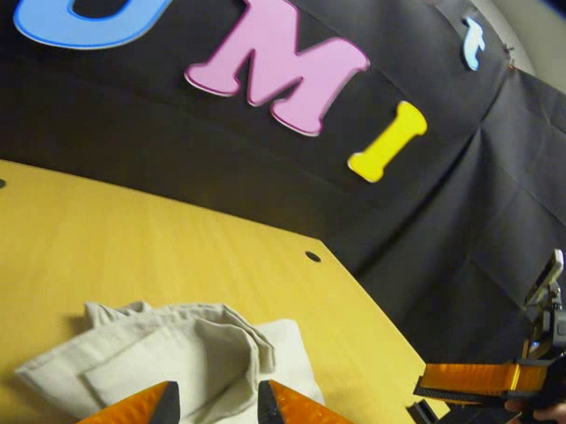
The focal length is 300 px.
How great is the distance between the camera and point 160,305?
0.393 m

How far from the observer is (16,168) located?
0.473 m

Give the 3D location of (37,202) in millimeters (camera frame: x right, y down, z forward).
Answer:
(-462, -39, 432)

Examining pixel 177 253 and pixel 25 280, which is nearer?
pixel 25 280

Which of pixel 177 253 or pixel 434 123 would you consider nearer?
pixel 177 253

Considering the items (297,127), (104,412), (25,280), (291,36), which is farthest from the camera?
(297,127)

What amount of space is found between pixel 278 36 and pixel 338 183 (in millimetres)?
477

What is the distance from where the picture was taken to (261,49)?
51.0cm

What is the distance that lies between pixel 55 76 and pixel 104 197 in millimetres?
324

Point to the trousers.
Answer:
(177, 371)

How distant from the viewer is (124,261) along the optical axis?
44.2cm

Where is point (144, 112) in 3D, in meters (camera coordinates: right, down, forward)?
(-0.261, -0.236, 0.521)

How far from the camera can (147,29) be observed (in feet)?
1.306

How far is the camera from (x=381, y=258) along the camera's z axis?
1117mm

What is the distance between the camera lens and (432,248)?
104.3cm

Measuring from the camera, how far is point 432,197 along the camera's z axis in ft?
3.341

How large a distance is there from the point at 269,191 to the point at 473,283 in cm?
86.9

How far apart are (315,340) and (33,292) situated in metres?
0.488
